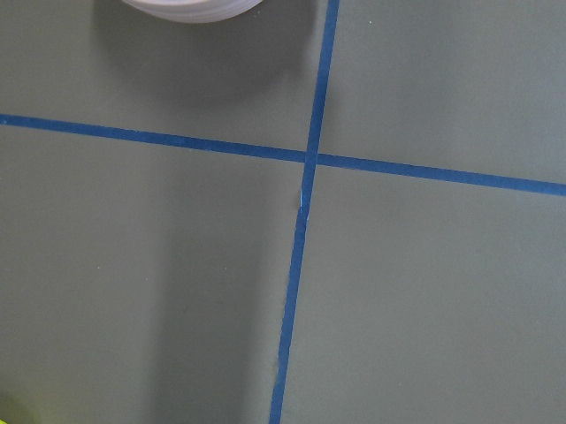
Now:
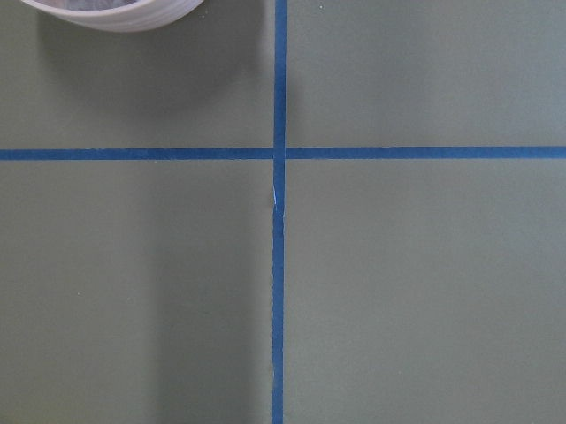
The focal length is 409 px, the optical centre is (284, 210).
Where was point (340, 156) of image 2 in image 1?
[369, 168]
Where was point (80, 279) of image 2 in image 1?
[102, 254]
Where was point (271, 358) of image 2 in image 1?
[277, 354]
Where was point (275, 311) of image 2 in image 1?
[287, 309]
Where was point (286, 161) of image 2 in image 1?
[317, 166]
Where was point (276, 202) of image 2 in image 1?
[301, 205]
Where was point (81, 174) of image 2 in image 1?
[117, 153]
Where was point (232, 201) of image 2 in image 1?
[259, 198]
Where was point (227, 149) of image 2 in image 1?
[261, 147]
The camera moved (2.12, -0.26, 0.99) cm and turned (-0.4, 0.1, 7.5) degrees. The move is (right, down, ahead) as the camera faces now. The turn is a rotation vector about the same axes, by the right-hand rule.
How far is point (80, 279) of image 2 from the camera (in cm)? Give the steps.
In image 1: (102, 254)
Lens distortion: small
Without the rotation = (102, 254) rotated by (0.4, -0.1, -7.5) degrees = (108, 275)
Disparity in x = 108 - 80 = 28 px
Pixels from centre = 108 - 284 = -176 px
Depth = (focal length * move right - pixels from centre * move ahead) / disparity = (409 * 2.12 - (-176) * 0.99) / 28 = (867.08 - (-174.24)) / 28 = 1041.32 / 28 = 37.2 cm
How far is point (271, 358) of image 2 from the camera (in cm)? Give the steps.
In image 1: (277, 354)
Lens distortion: small
Without the rotation = (277, 354) rotated by (0.4, -0.1, -7.5) degrees = (295, 351)
Disparity in x = 295 - 271 = 24 px
Pixels from centre = 295 - 284 = 11 px
Depth = (focal length * move right - pixels from centre * move ahead) / disparity = (409 * 2.12 - 11 * 0.99) / 24 = (867.08 - 10.89) / 24 = 856.19 / 24 = 35.7 cm
